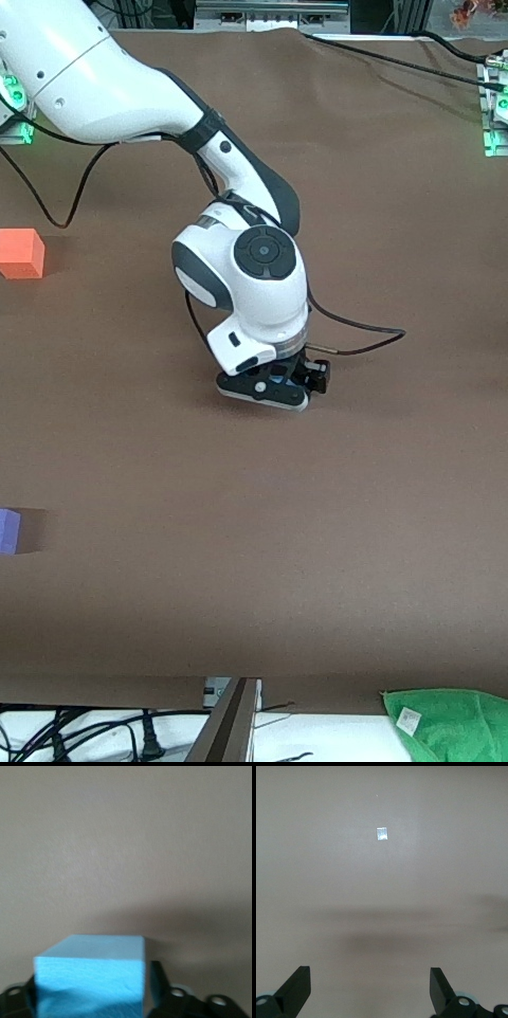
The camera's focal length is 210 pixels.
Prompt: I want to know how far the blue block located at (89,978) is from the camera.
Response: Roughly 11.2cm from the viewpoint.

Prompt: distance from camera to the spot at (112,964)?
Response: Estimated at 11.0cm.

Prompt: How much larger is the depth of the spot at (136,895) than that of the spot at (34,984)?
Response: Roughly 5.2cm.

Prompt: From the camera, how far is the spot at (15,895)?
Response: Depth: 17.5cm.

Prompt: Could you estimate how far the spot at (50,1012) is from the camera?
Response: Close to 11.4cm.

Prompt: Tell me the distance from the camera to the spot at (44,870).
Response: About 17.4cm from the camera.

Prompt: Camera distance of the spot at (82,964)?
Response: I'd say 11.1cm.

